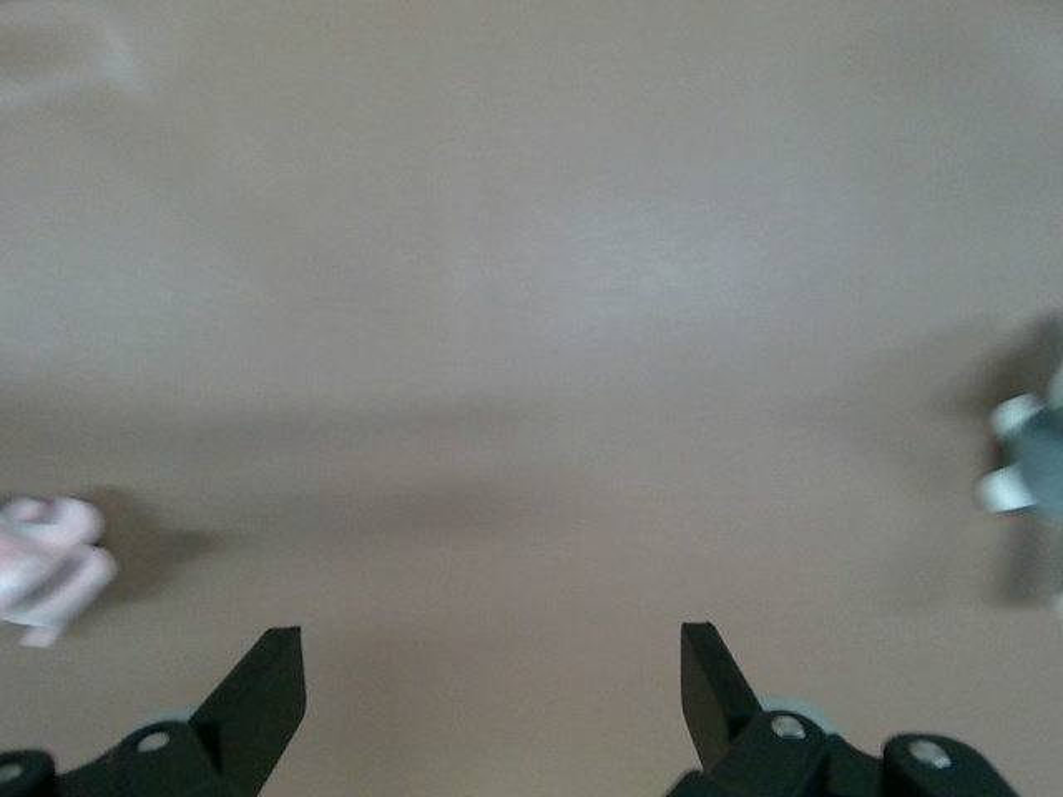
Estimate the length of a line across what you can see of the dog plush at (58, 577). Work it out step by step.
Actual size ~ 14.2 cm
Edges: (58, 498), (58, 636)
Apparent size = 636 - 498 = 138 px
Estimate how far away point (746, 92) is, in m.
0.591
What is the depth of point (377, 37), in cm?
59.5
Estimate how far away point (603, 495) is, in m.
0.636
